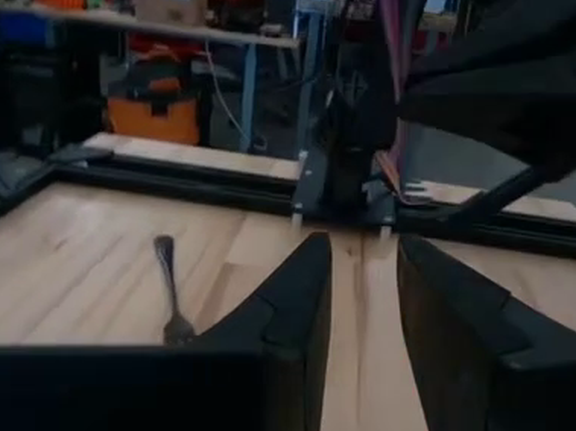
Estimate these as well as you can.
Tell me how much farther the gripper must advance to line up with the dark metal fork located at column 180, row 331.
=> 0.231 m.
The dark metal fork located at column 180, row 331, left of the hand or right of it?
=> Left.
